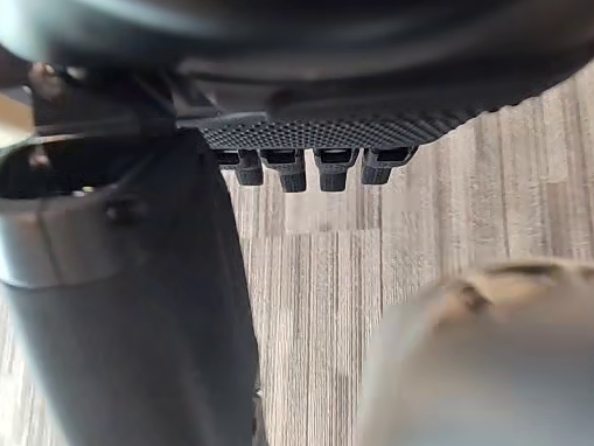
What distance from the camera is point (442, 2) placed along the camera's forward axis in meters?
0.038

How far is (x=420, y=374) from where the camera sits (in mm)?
128

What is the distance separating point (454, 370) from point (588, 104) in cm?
62.0

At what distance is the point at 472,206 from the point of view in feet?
1.911

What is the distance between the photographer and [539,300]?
14.0 cm

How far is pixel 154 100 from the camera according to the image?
44 mm

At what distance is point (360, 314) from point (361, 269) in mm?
83

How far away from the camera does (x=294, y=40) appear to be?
0.131ft

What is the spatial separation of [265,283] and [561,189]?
0.536 m

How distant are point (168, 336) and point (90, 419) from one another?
1.8cm

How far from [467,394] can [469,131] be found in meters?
0.595

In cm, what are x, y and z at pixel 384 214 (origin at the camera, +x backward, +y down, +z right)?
(-65.2, -1.5, 16.3)

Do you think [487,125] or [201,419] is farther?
[487,125]

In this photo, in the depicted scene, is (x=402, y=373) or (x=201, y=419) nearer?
(x=201, y=419)

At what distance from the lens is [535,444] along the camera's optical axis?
96 mm

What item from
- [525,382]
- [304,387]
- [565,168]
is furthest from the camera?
[304,387]

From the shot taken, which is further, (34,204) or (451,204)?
(451,204)

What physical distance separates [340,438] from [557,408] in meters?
0.599

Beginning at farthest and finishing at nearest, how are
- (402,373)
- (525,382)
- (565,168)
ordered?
(565,168) → (402,373) → (525,382)

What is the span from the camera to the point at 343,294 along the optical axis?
0.656 metres

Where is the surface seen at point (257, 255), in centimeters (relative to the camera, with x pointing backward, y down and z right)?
(-75.7, 7.1, -8.4)

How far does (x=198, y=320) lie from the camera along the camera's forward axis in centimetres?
5.2

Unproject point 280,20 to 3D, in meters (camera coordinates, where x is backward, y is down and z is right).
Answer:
(-0.038, -0.022, -0.002)
